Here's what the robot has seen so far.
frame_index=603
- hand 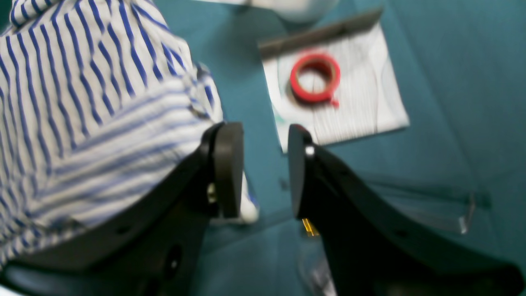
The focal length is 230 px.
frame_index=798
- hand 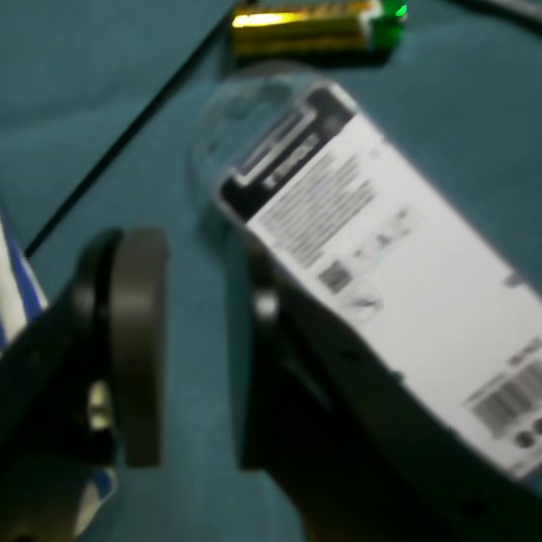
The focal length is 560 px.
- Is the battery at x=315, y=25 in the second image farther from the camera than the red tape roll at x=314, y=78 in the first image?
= no
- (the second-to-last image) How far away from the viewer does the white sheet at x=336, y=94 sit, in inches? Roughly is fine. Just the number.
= 9
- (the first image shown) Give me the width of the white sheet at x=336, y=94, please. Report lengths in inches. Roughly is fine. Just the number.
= 5
